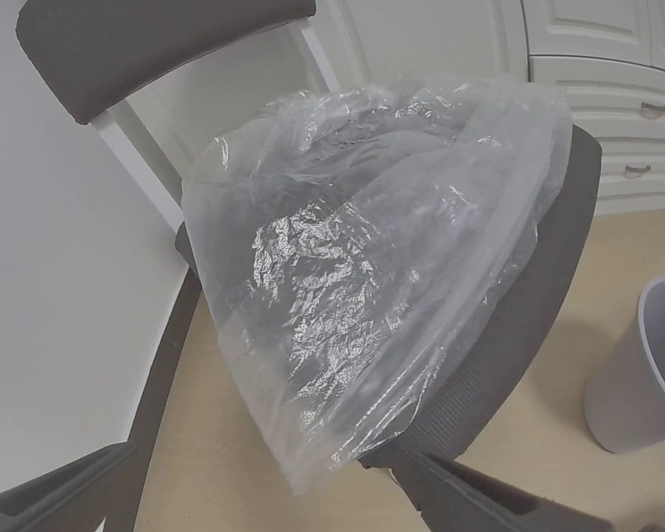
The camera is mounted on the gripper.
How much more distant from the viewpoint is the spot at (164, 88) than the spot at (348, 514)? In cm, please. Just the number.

7.9

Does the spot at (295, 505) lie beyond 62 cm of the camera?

No.

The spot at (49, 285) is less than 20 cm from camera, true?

No.

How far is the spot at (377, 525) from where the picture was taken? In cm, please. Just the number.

36.5

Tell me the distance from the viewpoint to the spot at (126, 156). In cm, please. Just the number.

27.9

